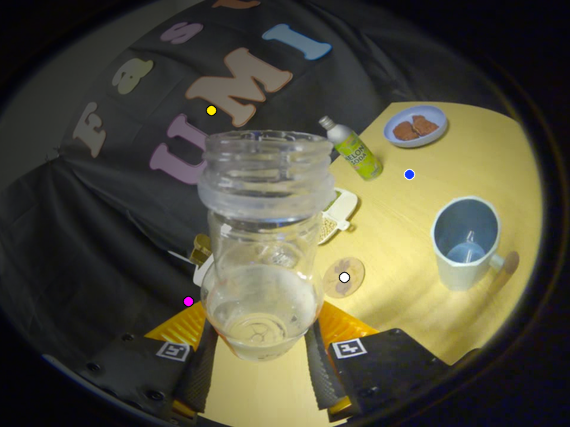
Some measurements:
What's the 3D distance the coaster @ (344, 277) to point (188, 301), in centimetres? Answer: My estimate is 71.9 cm.
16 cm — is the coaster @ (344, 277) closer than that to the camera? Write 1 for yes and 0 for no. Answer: 0
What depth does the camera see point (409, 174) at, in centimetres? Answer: Maybe 34.7 cm.
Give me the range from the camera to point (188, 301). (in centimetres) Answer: Its depth is about 69.4 cm.
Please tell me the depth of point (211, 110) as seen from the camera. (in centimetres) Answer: Its depth is about 60.4 cm.
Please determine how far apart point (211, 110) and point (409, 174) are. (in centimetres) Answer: Somewhere around 69.7 cm.
